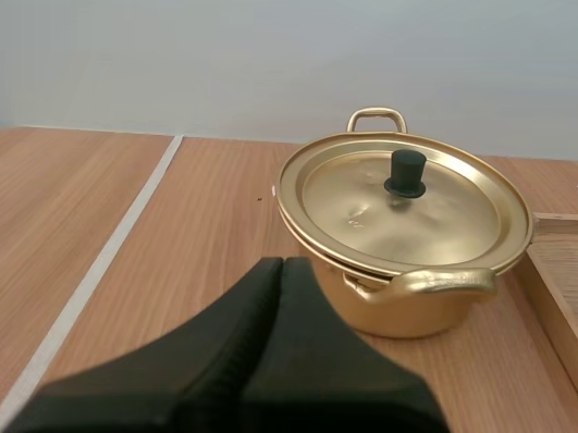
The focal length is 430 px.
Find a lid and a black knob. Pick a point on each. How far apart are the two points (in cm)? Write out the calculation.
Lid: at (438, 209), depth: about 26.9 cm
Black knob: at (404, 183), depth: about 27.5 cm
Offset in the image plane: about 2.6 cm
Depth offset = 27.5 - 26.9 = 0.6 cm
Total distance = sqrt(offset in the image plane^2 + depth offset^2) = sqrt(2.6^2 + 0.6^2) = 2.7 cm
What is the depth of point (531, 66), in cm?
45.0
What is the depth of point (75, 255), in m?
0.317
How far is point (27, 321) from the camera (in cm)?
26.4
